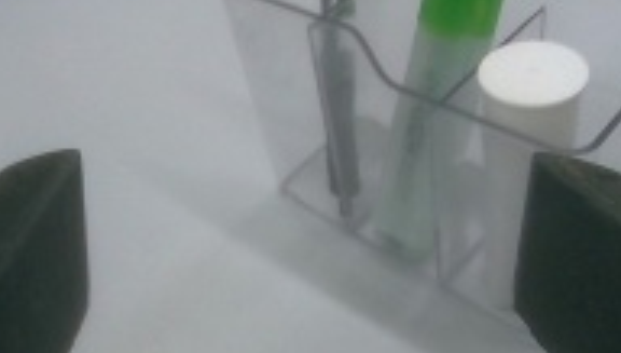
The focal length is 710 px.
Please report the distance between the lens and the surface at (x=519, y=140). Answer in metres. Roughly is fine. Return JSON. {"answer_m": 0.18}
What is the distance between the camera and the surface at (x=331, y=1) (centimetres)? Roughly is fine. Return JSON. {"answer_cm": 25}
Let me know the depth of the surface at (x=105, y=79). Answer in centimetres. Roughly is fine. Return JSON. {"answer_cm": 38}
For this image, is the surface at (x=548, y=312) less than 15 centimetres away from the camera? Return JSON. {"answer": true}
